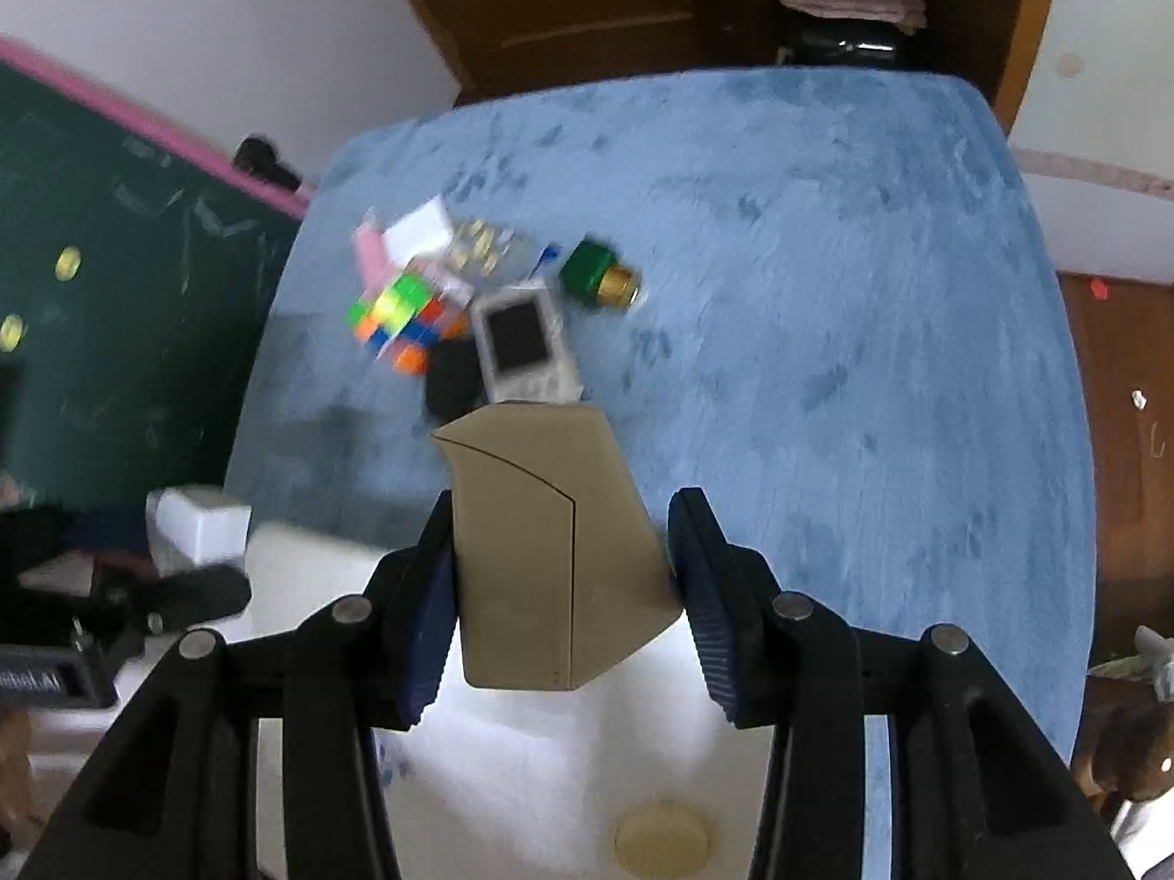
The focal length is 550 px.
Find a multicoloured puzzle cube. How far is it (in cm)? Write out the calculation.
Location: (396, 323)
Edge pixels: (374, 354), (436, 292)
Size in pixels = √((436 − 374)² + (354 − 292)²) = 88 px
Physical size ≈ 5.6 cm
Distance from the camera = focal length × physical size ÷ size in pixels = 550 × 5.6 ÷ 88 = 35.0 cm
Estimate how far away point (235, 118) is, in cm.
76.9
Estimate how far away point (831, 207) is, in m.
0.332
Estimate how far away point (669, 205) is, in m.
0.371
